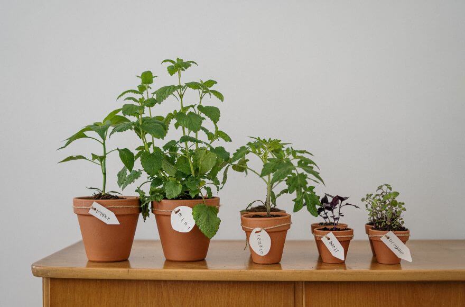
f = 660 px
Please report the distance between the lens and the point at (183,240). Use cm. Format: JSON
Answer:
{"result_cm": 142}
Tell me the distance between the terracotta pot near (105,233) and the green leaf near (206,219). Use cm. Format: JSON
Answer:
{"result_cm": 22}
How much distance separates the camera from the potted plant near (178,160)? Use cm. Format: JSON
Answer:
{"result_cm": 145}
